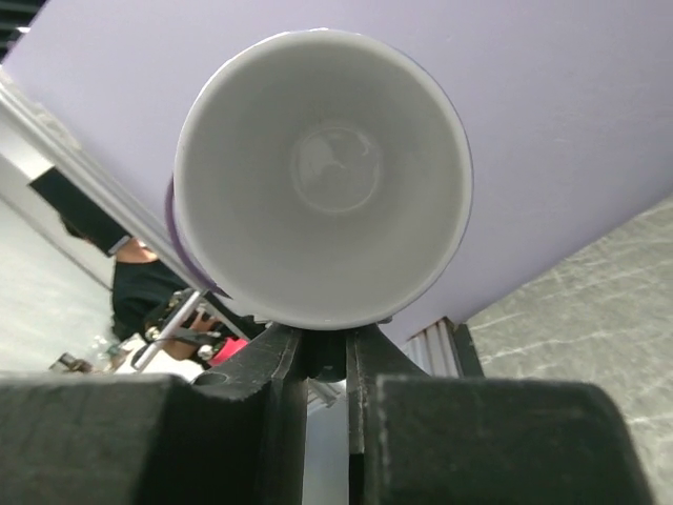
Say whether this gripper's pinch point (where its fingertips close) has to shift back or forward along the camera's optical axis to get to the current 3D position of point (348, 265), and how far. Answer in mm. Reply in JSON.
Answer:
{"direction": "back", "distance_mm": 32}

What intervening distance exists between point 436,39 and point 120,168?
1.918 ft

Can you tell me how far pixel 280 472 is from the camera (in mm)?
76

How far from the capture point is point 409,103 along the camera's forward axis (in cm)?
9.5

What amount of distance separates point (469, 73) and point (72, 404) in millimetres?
695

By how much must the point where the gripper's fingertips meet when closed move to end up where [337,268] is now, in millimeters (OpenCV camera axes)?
(3, -13, -32)

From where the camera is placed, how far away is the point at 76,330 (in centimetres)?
262.8

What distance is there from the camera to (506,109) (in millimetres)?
650

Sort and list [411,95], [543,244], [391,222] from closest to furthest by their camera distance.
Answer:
[411,95]
[391,222]
[543,244]

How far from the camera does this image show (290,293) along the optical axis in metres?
0.108

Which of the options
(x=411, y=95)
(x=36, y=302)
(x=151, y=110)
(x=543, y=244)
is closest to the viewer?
(x=411, y=95)

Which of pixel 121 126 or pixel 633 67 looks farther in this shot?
pixel 121 126

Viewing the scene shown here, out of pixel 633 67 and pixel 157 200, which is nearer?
pixel 633 67

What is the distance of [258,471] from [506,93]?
2.267 feet

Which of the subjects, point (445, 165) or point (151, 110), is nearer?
point (445, 165)

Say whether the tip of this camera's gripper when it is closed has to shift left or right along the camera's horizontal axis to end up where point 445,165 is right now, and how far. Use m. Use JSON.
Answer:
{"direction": "right", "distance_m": 0.029}

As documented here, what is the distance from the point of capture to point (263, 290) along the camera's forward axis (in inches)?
4.12

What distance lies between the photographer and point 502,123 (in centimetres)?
65.9

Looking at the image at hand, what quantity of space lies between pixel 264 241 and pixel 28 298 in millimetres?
3088

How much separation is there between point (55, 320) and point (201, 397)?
313.3 cm

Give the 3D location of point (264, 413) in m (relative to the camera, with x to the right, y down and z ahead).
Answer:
(-0.012, 0.025, 0.063)

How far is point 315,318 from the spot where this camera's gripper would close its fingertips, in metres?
0.047

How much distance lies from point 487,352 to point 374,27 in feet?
1.785

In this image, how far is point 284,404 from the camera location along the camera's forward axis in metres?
0.079

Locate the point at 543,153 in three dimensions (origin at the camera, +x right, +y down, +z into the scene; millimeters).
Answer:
(326, -160, 675)

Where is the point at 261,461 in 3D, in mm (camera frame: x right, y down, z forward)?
(-13, 33, 64)

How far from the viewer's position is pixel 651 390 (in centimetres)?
46.7
